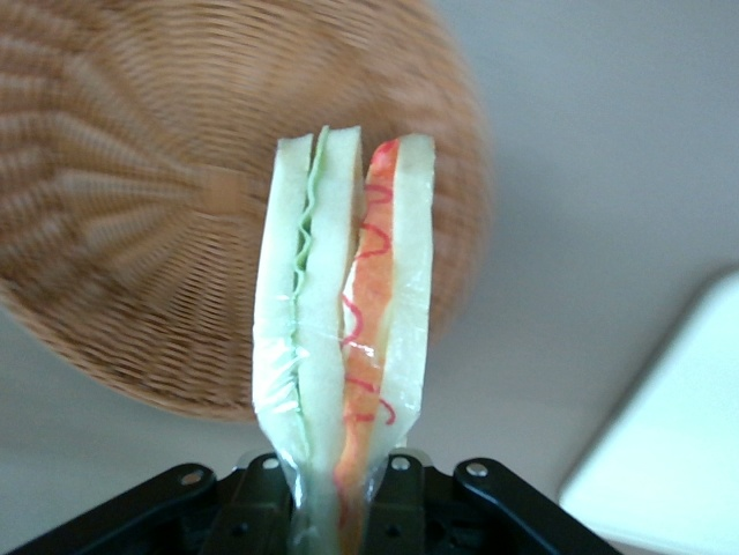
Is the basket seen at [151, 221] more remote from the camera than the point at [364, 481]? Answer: yes
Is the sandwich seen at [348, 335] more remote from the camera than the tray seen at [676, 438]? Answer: no
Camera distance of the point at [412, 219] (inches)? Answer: I'd say 4.9 in.
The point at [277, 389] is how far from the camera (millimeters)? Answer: That's 112 mm.
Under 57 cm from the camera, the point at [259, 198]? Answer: yes
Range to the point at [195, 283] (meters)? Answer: Around 0.305 m.
